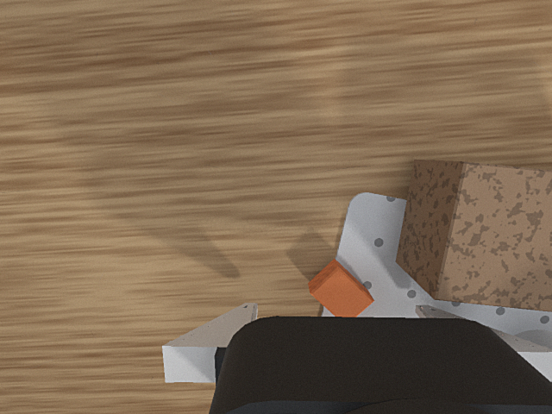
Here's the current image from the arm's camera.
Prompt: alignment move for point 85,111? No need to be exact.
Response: Left 0.13 meters and up 0.10 meters.

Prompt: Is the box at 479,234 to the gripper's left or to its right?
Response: Right.

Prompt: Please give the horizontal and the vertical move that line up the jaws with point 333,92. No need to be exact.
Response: Left 0.00 meters and up 0.11 meters.

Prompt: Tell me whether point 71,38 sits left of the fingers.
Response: Yep.

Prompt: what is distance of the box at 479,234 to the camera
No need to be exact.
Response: Approximately 0.11 meters.

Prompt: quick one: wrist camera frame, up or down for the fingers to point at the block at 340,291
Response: Up.

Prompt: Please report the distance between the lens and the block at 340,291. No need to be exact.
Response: Approximately 0.15 meters.

